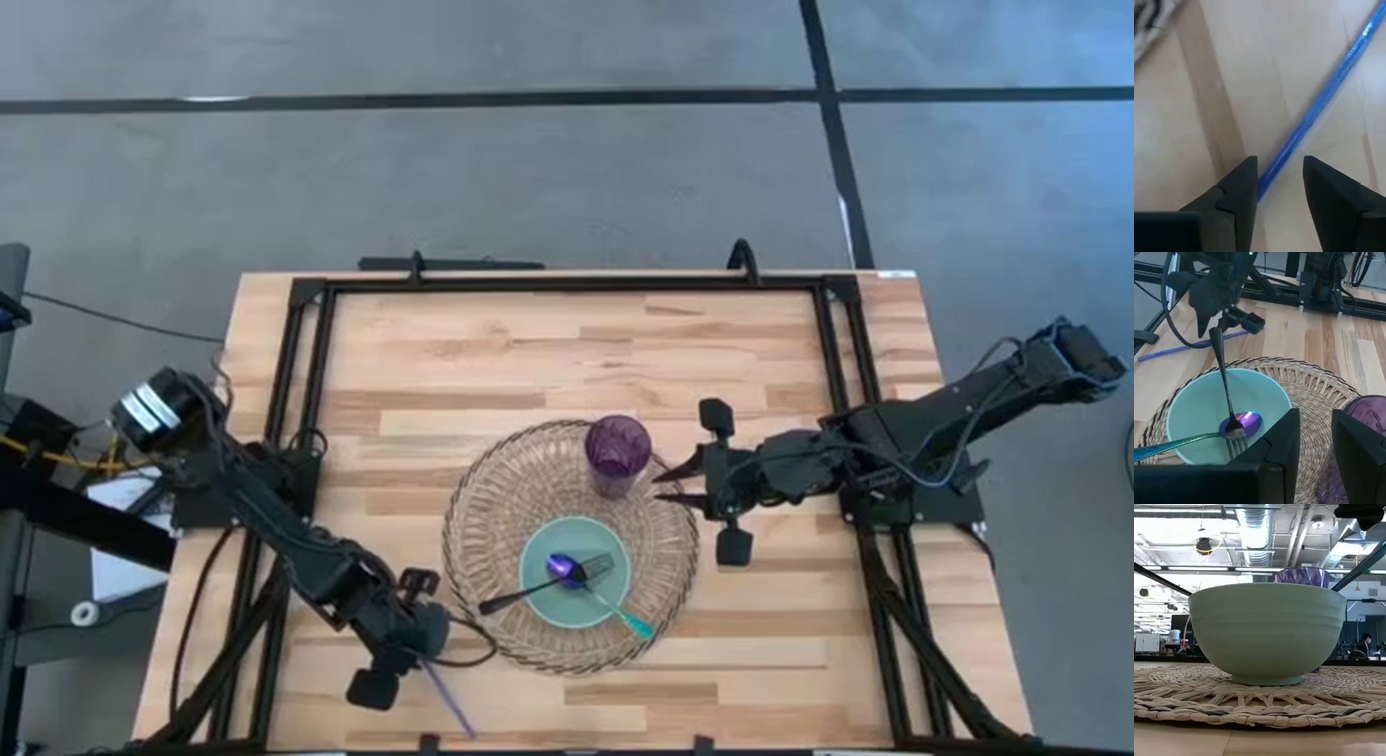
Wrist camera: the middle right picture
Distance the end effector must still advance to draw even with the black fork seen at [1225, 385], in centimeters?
About 19.8 cm.

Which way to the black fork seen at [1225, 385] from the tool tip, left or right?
Left.

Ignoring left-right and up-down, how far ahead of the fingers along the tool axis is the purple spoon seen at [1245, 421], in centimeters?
About 18.5 cm.

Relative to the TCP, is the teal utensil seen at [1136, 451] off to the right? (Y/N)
N.

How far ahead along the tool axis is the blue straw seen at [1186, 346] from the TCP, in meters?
About 0.360 m.

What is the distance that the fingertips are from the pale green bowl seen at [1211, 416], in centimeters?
About 24.8 cm.

